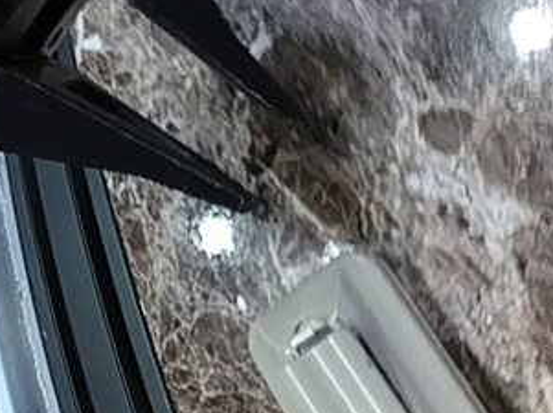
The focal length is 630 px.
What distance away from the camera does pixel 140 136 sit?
0.488 ft

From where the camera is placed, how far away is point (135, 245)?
24.0 cm

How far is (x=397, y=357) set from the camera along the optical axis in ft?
0.533

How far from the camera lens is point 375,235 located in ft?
0.631

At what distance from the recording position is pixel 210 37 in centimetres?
14.2

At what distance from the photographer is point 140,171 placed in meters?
0.155

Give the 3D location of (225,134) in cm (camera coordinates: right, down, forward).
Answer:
(-1.9, -2.6, 22.7)

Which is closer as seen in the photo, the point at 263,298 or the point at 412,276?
the point at 412,276

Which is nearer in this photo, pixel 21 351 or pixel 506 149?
pixel 506 149

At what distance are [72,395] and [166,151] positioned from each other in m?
0.142

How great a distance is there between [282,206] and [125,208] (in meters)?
0.071

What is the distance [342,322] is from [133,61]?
153 millimetres

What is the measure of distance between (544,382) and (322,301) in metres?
0.067

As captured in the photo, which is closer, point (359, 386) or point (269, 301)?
point (359, 386)

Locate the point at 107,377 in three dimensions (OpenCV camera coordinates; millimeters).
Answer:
(-66, 67, 236)

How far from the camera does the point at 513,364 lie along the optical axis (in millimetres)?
164

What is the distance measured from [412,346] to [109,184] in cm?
14.5

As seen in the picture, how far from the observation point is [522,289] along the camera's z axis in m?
0.167

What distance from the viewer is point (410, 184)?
0.189 meters

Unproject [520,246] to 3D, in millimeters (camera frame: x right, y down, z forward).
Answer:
(69, 12, 169)

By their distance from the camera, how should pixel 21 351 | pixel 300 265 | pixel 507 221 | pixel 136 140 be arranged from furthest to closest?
1. pixel 21 351
2. pixel 300 265
3. pixel 507 221
4. pixel 136 140

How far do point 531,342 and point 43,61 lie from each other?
14.8 cm

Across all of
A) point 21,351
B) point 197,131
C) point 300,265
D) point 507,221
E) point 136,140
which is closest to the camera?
point 136,140
